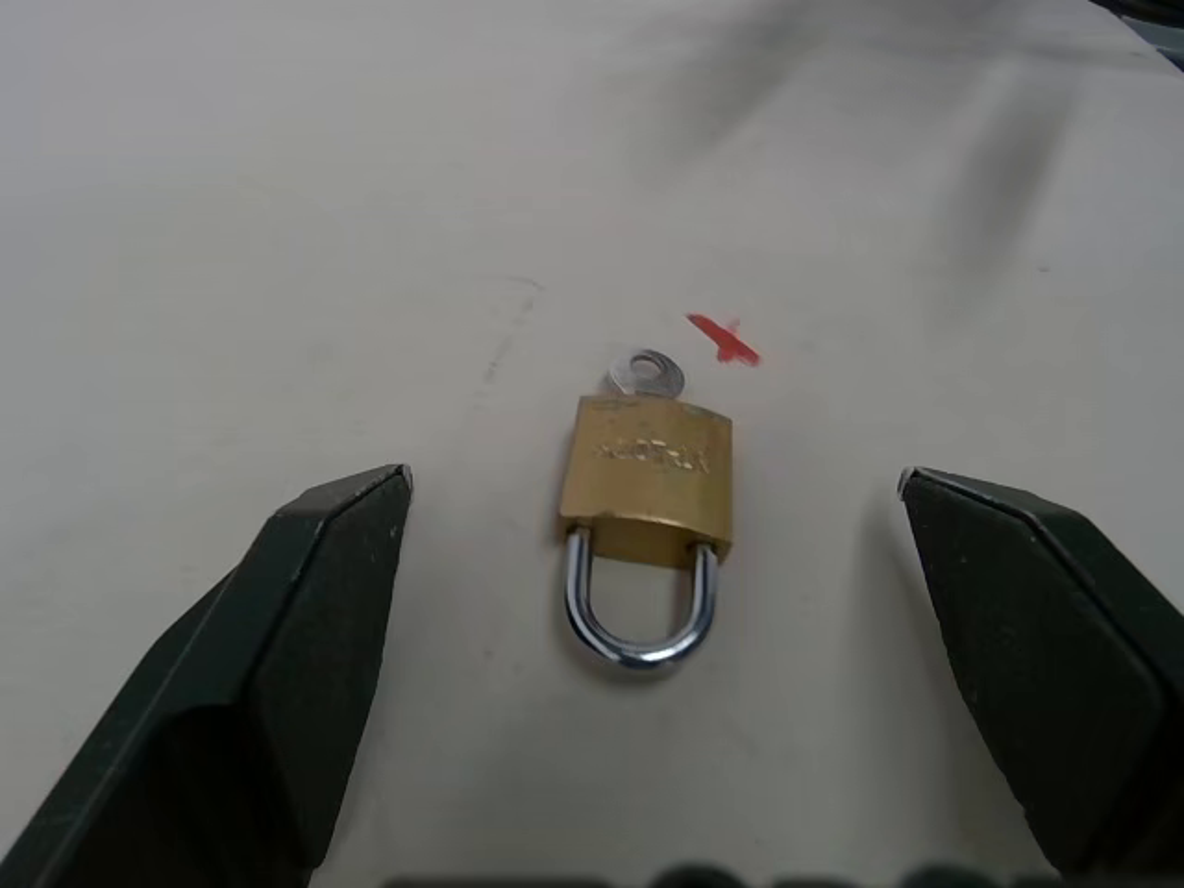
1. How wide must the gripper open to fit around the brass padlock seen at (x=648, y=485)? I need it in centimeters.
2.3 cm
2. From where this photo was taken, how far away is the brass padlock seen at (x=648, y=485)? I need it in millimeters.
96 mm
